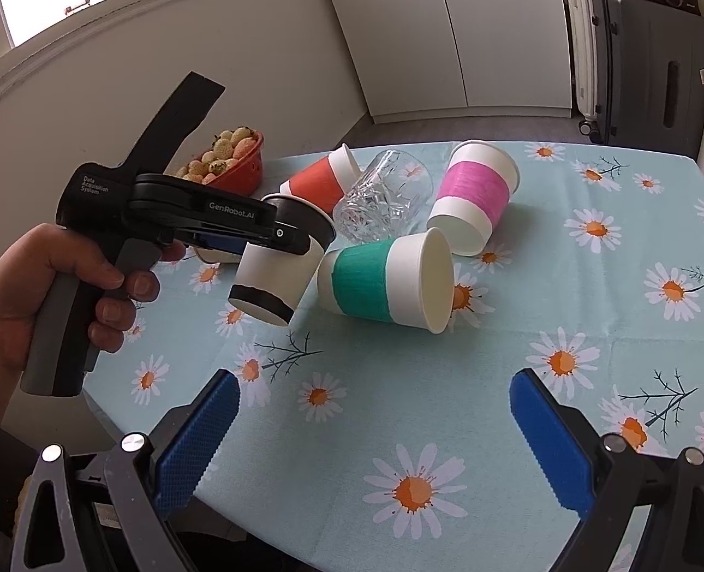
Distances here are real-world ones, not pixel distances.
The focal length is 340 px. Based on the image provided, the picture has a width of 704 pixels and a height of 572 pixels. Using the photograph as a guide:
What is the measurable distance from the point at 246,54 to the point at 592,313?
3.777 ft

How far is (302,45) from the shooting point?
3.544ft

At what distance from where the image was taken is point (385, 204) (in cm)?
28.9

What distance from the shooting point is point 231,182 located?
46.1 cm

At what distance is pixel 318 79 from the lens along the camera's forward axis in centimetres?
122.0

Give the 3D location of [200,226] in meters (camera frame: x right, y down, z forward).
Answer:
(-0.085, -0.033, 0.171)

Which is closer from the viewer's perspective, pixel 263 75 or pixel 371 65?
pixel 263 75

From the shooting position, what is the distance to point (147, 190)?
144 mm

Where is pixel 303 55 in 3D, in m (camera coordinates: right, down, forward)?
(-0.207, -0.916, 1.100)

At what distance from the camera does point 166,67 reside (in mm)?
636

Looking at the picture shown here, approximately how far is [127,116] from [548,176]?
0.852 meters

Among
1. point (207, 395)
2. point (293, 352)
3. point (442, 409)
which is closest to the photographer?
point (207, 395)

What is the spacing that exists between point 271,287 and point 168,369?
0.605 ft

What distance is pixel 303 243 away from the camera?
245 millimetres

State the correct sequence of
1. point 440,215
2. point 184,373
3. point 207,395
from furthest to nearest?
point 184,373 > point 440,215 > point 207,395

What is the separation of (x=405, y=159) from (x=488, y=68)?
1297 mm

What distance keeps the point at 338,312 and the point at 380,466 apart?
124 mm

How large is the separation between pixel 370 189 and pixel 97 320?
244 mm

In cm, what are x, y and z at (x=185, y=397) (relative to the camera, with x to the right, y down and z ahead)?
(-16.6, 11.0, 28.9)

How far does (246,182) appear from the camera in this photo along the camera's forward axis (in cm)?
48.8

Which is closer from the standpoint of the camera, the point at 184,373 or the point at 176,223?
the point at 176,223

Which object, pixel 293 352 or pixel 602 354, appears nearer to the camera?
pixel 602 354

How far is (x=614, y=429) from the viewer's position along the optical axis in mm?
152
